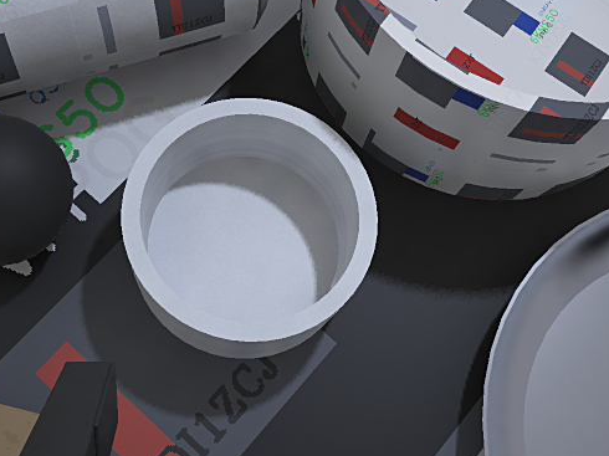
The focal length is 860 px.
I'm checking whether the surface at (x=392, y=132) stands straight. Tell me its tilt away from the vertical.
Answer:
3°.
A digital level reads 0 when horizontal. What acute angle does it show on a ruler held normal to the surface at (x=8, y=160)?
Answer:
68°.
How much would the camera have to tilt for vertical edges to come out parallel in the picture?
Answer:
71°.
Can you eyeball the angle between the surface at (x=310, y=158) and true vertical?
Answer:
2°.
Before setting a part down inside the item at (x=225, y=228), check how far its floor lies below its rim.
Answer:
2.9 centimetres.
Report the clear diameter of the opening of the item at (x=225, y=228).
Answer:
5.9 centimetres.
